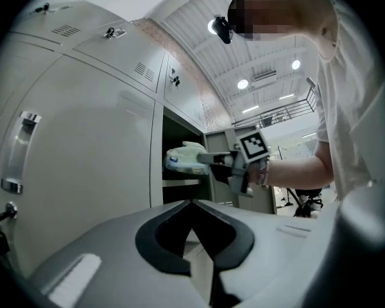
How far away from the viewer does the bag @ (185, 161) sit?
a: 16.0cm
b: 28.8cm
c: 93.5cm
d: 51.9cm
=> b
How far away from the viewer does point (233, 204) sit?
a: 58.8cm
b: 35.2cm
=> b
How far away from the viewer does point (238, 117) sit?
a: 323.9cm
b: 807.9cm
c: 1275.8cm
d: 511.6cm
=> d
How far away from the viewer does point (201, 70) sit?
a: 184.0cm
b: 288.2cm
=> b
How far away from the viewer does point (112, 84) sit?
a: 14.3cm
b: 2.9cm
c: 8.4cm
d: 5.0cm
=> a
How far away from the viewer does point (106, 187) sit?
a: 11.1cm
b: 5.1cm
=> a
Of the two, point (267, 126) and point (191, 111), which one is farther back?
a: point (267, 126)
b: point (191, 111)
=> a
